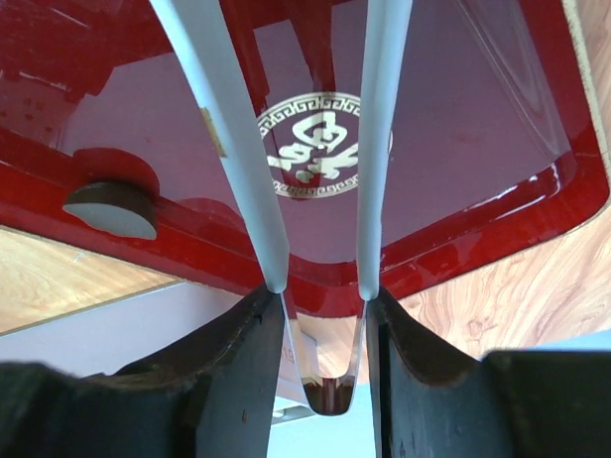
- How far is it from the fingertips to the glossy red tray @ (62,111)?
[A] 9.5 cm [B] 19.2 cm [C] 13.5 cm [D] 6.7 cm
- [A]
